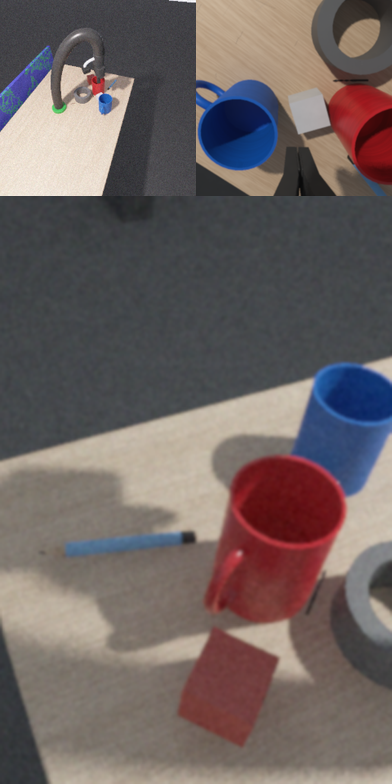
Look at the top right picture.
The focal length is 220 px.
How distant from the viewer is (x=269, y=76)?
30.5 centimetres

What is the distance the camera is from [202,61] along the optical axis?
294 mm

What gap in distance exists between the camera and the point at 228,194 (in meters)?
1.222

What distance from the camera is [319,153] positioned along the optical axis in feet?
1.113

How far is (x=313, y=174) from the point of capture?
10.1 centimetres

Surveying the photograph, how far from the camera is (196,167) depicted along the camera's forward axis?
3.832 feet

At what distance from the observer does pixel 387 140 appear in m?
0.295

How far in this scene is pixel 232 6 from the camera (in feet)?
0.916
